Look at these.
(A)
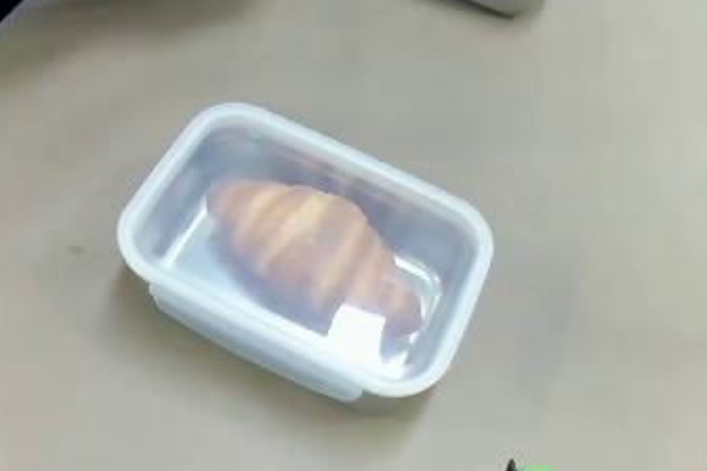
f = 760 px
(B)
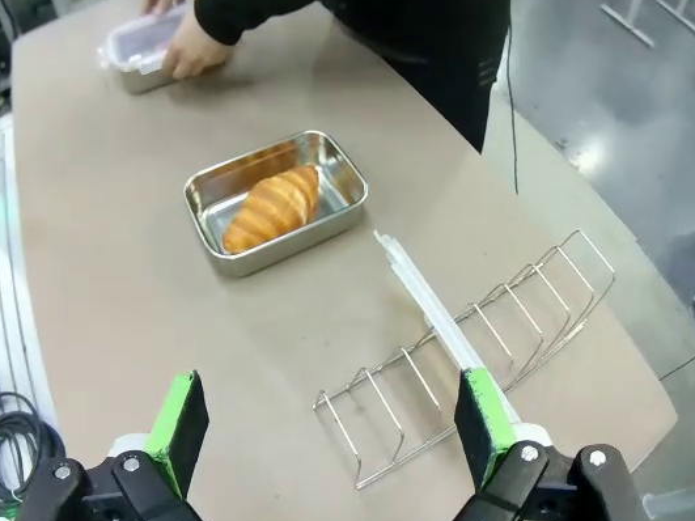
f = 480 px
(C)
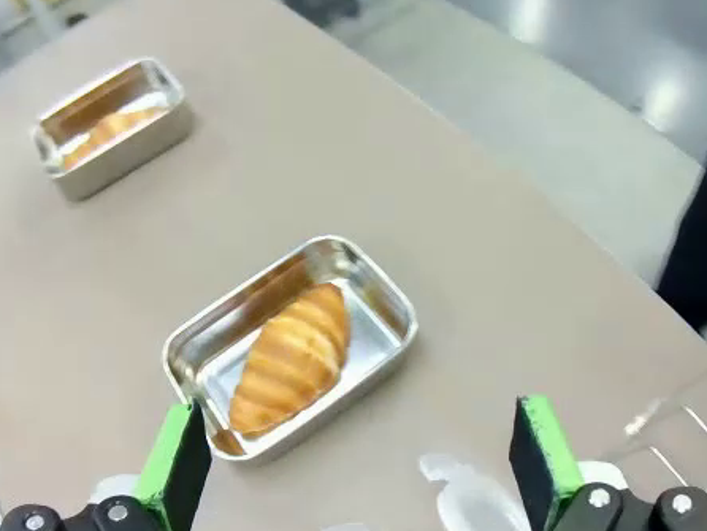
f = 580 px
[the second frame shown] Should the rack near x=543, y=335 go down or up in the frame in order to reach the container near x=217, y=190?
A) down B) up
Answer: B) up
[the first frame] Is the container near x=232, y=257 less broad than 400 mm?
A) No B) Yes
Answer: B) Yes
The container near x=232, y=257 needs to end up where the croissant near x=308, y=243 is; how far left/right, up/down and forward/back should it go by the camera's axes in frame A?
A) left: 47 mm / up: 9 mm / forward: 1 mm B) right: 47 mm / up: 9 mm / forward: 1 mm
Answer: B) right: 47 mm / up: 9 mm / forward: 1 mm
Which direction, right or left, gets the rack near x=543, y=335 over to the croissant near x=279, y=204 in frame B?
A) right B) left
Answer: B) left
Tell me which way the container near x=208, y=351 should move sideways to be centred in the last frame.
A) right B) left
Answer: A) right
